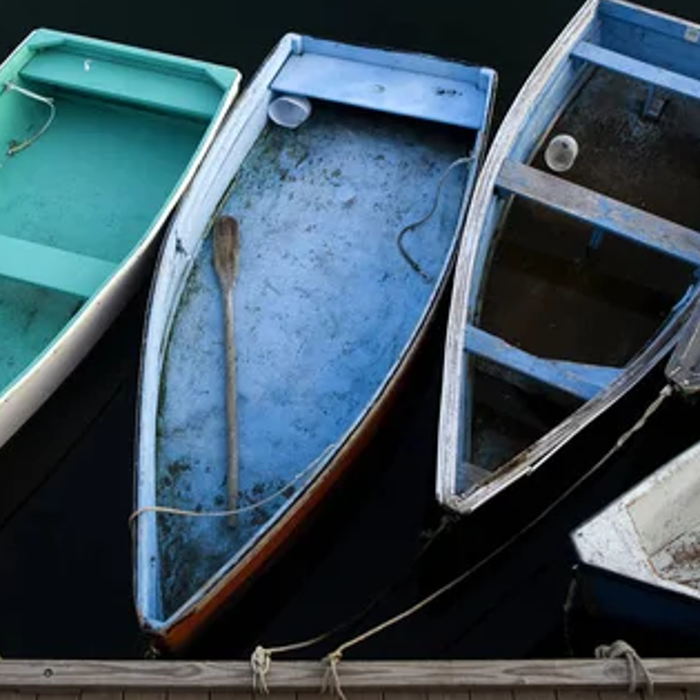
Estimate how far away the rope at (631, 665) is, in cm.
460.9
